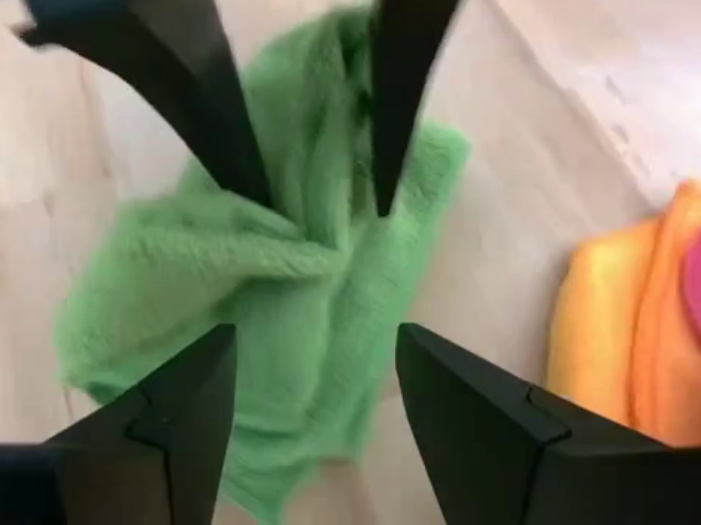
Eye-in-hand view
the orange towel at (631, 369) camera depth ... 0.14 m
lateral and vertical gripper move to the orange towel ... right: 0.09 m, down: 0.02 m
